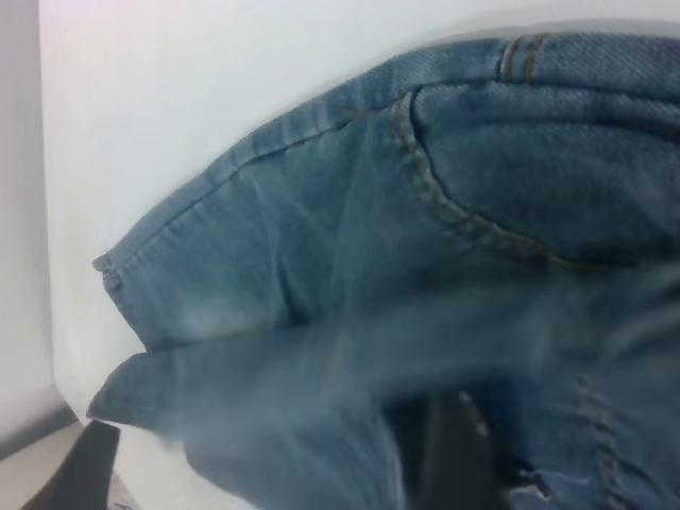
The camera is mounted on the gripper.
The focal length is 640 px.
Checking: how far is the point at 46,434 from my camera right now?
94.5 centimeters.
